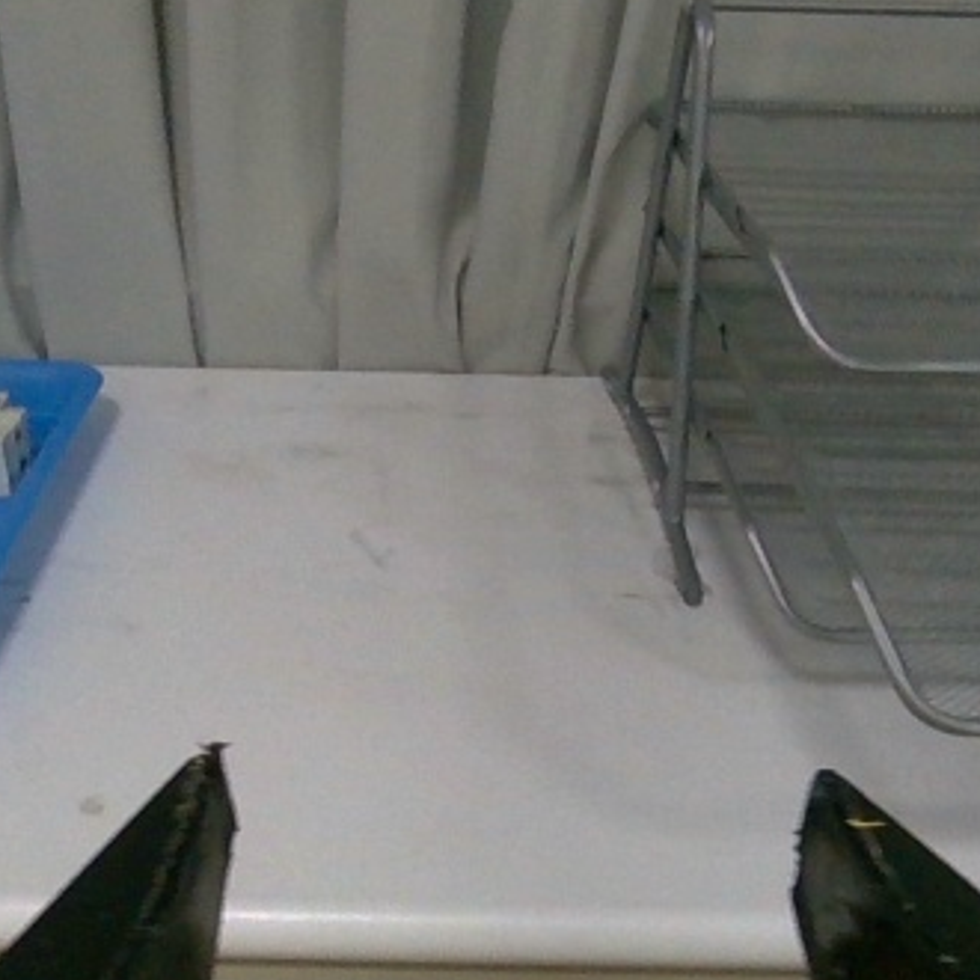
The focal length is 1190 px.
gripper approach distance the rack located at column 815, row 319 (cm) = 35
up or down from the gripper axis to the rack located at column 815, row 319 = down
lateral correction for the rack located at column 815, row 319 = right
